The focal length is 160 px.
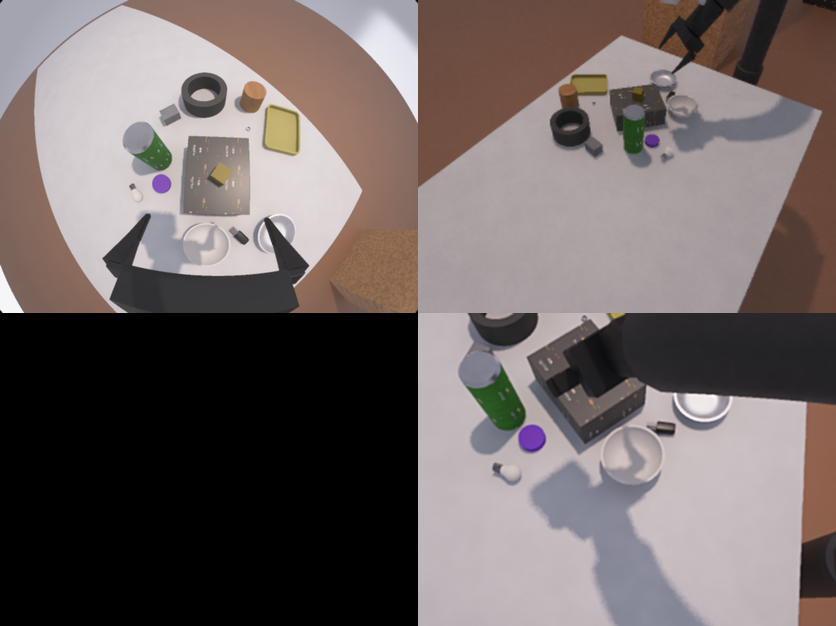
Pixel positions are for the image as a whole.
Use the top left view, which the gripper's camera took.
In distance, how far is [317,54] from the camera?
1.529 m

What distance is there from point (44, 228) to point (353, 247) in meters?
3.048

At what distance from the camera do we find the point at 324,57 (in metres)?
1.522

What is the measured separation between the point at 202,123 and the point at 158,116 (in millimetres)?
114

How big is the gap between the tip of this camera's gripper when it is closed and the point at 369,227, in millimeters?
1919

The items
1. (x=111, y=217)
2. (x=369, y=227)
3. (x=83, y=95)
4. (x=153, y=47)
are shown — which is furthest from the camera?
(x=369, y=227)

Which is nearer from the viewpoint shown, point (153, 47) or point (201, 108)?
point (201, 108)

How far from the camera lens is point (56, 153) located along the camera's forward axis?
0.355 metres

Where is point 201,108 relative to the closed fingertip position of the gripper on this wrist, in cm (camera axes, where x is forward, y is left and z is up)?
(19.5, 1.5, 16.2)

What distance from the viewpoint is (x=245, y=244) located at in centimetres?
29.7

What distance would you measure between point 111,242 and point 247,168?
0.348m

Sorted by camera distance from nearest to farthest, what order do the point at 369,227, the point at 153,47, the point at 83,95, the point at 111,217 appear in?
the point at 111,217
the point at 83,95
the point at 153,47
the point at 369,227

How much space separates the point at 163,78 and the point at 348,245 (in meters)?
1.800

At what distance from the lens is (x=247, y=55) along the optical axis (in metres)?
1.438

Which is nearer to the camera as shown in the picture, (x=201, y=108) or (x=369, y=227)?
(x=201, y=108)

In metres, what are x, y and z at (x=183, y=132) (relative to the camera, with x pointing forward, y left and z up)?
(0.366, 0.058, 0.057)

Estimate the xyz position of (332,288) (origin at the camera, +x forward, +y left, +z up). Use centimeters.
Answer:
(79.0, -112.6, -120.3)

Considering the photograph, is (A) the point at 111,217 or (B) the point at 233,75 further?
(B) the point at 233,75

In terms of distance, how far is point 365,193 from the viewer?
102.6cm

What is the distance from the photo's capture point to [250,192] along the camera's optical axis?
0.328 metres

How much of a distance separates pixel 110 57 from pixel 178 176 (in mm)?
545

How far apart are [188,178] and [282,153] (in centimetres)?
22.4

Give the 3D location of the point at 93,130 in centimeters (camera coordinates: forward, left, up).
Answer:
(37.2, 32.7, 7.3)

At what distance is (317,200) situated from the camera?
31.9 cm

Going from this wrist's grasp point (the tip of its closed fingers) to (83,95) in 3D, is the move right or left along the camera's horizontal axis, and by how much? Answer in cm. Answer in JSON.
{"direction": "left", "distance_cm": 43.3}

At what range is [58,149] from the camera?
358 millimetres

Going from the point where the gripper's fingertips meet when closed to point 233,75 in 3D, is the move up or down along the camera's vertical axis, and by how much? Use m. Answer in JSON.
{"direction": "up", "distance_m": 0.289}
